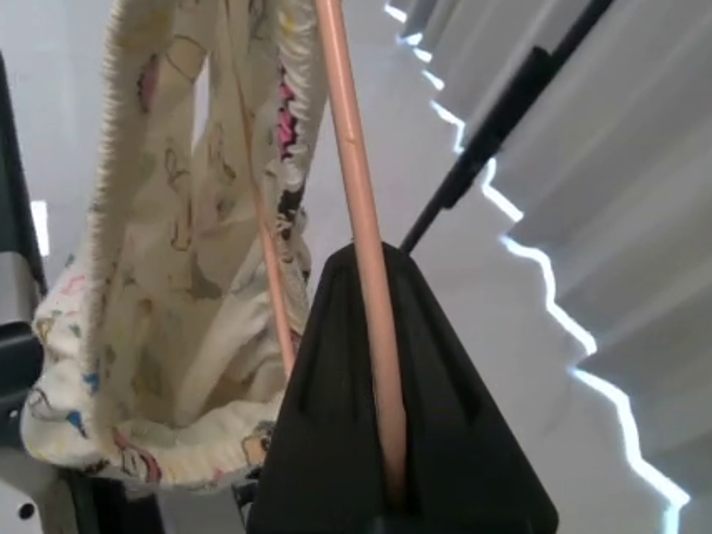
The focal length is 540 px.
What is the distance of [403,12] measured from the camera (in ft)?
6.598

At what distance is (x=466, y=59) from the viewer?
5.568 ft

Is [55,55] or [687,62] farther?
[55,55]

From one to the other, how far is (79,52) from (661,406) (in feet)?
5.604

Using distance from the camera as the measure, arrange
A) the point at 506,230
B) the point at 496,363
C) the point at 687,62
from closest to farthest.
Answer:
the point at 687,62, the point at 496,363, the point at 506,230

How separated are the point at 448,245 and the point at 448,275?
0.327ft

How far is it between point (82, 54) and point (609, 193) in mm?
1406

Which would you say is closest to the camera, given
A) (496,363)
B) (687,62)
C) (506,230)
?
(687,62)

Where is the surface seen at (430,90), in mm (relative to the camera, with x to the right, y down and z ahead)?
(243, -595, 1837)

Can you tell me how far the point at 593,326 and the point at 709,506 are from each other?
44.8 centimetres

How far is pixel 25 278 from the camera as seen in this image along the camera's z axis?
1.049 ft

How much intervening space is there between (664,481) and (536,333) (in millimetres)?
430

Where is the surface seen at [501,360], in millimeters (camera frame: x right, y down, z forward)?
(353, 229, 1346)

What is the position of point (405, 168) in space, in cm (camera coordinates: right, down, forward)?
(13.8, -28.9, 160.2)

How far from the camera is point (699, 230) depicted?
3.748 feet

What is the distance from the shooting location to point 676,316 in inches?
46.78

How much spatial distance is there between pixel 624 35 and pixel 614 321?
0.659m

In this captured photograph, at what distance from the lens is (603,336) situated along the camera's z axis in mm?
1358

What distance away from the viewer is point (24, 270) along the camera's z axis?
322 millimetres

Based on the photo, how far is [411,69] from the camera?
1874 mm

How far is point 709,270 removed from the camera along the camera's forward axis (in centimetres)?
112.8

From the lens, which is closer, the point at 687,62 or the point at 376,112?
the point at 687,62

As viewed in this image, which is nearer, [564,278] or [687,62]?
[687,62]
